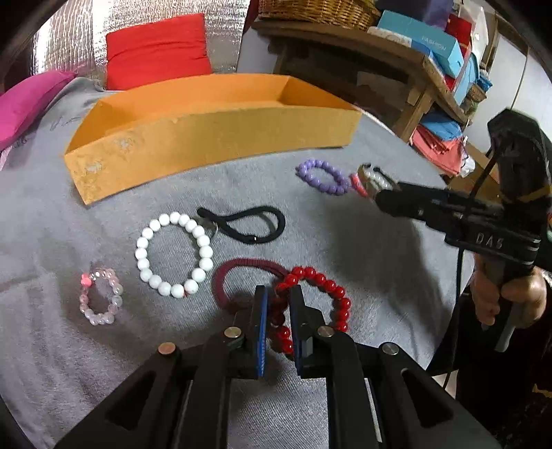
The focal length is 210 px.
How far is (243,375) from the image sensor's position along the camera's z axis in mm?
63

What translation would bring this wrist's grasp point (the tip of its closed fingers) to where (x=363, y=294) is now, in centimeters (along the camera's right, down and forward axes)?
(6.8, 1.0, 2.0)

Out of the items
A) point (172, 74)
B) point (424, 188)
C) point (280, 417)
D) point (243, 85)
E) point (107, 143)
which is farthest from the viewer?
point (172, 74)

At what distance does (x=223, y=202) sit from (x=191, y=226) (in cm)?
3.9

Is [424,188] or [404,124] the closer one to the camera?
[424,188]

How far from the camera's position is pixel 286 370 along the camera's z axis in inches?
4.38

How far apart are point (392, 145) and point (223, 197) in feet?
1.269

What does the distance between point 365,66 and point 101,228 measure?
102.1 cm

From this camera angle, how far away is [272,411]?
9.6cm

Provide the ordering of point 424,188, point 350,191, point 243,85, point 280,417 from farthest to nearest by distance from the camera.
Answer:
point 243,85, point 350,191, point 424,188, point 280,417

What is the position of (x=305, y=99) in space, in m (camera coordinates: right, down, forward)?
(0.056, -0.255, 0.331)

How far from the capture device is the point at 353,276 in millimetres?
159

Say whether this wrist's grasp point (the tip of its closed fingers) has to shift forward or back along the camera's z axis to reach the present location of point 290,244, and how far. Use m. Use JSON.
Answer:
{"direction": "forward", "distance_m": 0.036}

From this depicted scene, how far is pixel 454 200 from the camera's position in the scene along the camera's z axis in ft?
0.496

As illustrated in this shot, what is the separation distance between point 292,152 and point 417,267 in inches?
7.83

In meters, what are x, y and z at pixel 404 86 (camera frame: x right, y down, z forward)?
(0.493, -0.574, 0.542)

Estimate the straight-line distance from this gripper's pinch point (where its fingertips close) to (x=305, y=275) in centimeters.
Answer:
2.6

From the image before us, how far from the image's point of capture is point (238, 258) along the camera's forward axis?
0.150m

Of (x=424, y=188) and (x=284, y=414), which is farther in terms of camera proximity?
(x=424, y=188)

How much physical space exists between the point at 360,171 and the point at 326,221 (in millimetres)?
55

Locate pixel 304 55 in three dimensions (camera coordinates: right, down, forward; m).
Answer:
(0.154, -0.964, 0.811)

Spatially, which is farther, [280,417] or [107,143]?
[107,143]

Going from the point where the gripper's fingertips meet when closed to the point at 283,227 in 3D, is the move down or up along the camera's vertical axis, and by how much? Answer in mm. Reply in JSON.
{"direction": "up", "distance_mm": 42}

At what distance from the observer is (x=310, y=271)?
0.473 ft

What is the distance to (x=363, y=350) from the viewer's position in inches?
2.72

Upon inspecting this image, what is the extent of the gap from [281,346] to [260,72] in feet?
3.997

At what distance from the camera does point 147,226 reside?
15.2 centimetres
